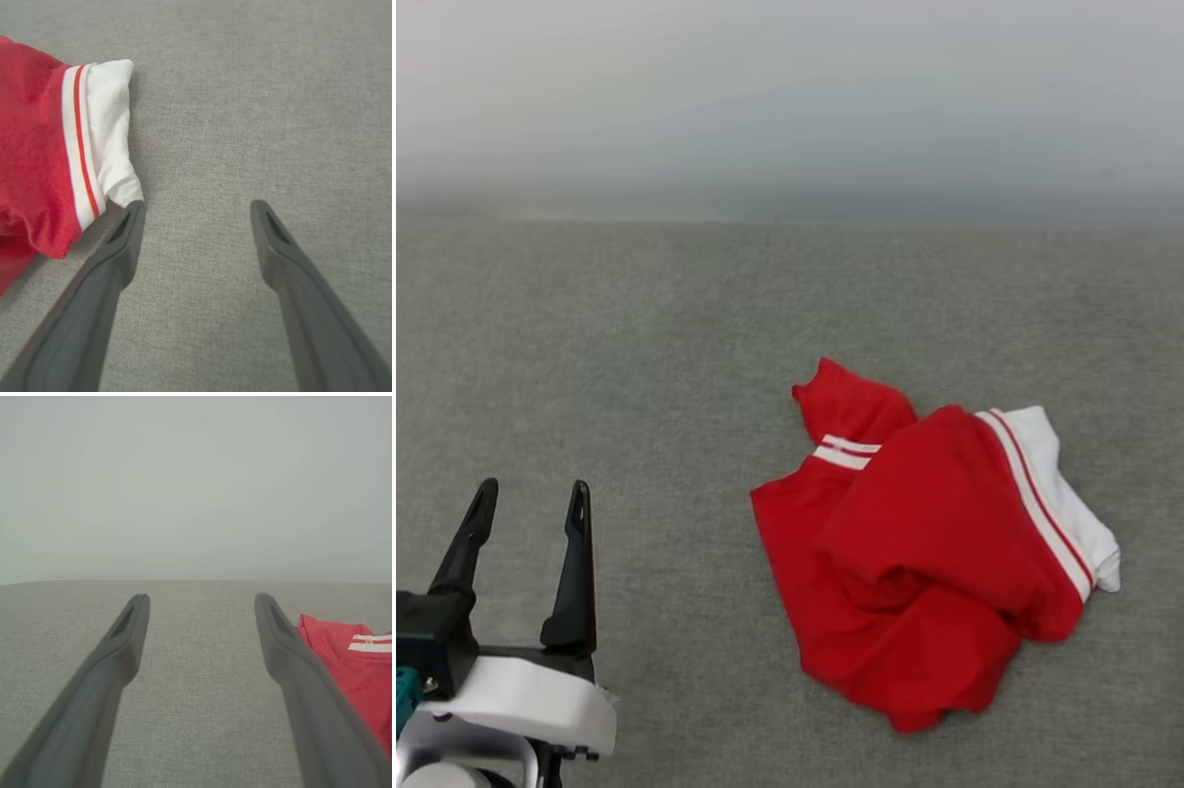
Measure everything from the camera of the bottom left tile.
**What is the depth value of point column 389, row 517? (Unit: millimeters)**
591 millimeters, roughly.

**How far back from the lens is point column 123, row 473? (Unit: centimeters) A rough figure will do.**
The depth is 56 centimeters.

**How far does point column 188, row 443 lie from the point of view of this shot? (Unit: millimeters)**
I'd say 531 millimeters.

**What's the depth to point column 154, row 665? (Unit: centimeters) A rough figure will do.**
It's 28 centimeters away.

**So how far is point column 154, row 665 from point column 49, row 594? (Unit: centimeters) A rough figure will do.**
About 25 centimeters, straight-line.

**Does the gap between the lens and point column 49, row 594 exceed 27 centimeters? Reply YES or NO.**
YES

